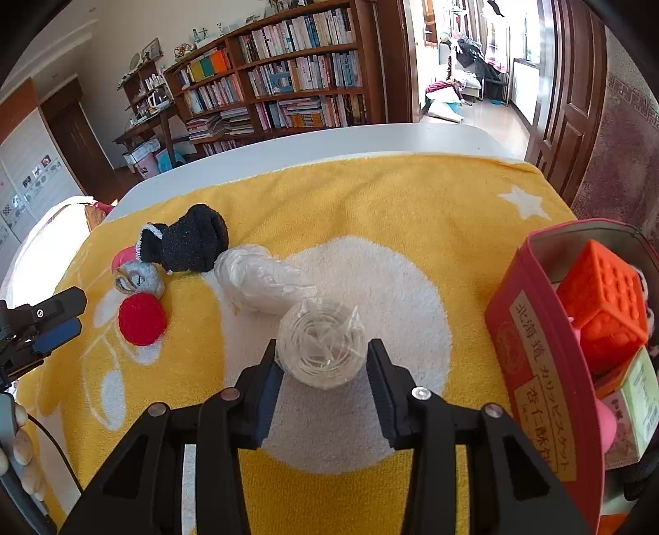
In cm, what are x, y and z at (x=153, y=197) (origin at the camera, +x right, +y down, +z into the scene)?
(-30.9, -15.1, 36.5)

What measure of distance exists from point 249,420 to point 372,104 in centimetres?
136.4

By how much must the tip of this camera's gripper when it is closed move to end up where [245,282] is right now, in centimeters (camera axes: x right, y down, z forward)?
(-4.3, -3.6, 0.2)

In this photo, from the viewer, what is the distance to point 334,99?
3.644 feet

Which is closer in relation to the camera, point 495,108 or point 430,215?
point 430,215

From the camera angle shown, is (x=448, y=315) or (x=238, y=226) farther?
(x=238, y=226)

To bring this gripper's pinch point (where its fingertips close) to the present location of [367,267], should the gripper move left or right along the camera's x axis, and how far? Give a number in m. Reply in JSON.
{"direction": "right", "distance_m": 0.028}

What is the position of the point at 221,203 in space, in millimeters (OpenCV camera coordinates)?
(-120, -90, 269)

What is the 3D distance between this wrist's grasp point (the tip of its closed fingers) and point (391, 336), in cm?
3.8

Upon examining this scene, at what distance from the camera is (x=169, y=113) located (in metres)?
1.466

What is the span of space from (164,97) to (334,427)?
8.770ft

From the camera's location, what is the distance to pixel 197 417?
0.069 m

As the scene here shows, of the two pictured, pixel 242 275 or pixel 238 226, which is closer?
pixel 242 275

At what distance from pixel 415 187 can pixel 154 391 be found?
0.926 ft

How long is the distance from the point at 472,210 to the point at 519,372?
151 mm

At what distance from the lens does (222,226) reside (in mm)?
184

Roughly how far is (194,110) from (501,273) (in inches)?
89.63

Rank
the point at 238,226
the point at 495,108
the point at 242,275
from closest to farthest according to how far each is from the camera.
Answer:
1. the point at 242,275
2. the point at 238,226
3. the point at 495,108

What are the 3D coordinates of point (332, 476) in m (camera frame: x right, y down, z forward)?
(0.004, 0.094, 0.095)

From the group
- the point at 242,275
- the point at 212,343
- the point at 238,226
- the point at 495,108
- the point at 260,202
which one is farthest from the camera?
the point at 495,108

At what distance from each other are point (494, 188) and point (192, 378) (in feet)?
1.036

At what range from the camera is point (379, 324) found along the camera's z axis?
0.471 feet

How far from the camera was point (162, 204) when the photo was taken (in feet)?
1.040

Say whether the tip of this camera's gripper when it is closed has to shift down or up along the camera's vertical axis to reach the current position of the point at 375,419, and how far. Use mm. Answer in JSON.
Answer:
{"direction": "down", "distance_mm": 32}

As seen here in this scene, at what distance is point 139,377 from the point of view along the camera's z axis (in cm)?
14.3

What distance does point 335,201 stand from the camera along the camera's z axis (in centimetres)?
22.7

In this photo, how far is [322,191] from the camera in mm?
241
